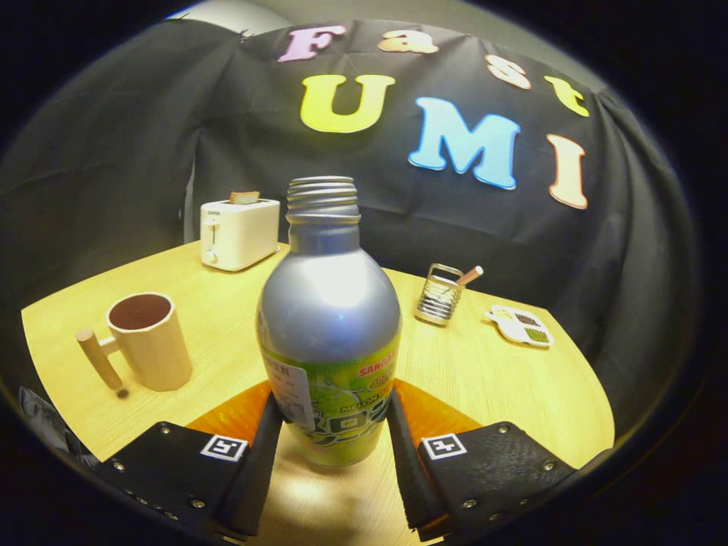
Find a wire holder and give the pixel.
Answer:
(440, 296)

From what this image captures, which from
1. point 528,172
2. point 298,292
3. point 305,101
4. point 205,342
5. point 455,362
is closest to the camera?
point 298,292

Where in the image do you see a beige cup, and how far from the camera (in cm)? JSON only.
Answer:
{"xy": [150, 341], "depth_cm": 15.4}

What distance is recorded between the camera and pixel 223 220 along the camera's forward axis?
46.3cm

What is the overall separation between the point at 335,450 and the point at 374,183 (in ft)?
2.321

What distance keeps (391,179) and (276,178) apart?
39.4 cm

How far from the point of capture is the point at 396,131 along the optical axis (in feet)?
2.004

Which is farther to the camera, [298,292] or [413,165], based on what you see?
[413,165]

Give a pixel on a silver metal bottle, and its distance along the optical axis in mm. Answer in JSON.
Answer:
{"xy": [328, 303], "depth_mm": 79}

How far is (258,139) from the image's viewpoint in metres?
0.723

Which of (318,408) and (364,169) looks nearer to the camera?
(318,408)

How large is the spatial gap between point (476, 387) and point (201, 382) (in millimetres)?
341

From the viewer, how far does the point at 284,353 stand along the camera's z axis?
0.079 meters

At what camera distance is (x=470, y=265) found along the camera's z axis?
0.668 m

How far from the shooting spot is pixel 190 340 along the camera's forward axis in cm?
27.9

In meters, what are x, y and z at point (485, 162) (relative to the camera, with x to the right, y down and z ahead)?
(0.348, -0.351, 0.568)

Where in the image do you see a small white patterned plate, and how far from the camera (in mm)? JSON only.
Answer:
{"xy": [522, 326], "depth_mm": 424}

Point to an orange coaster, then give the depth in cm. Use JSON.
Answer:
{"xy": [226, 415], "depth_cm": 8.3}

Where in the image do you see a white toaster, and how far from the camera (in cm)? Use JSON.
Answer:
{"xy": [239, 231], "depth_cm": 49.5}

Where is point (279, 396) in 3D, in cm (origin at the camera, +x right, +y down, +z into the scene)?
(-3.7, 6.5, 9.5)

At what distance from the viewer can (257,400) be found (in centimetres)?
10.3

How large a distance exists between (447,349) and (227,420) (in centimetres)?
33.3

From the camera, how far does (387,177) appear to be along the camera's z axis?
2.170 feet
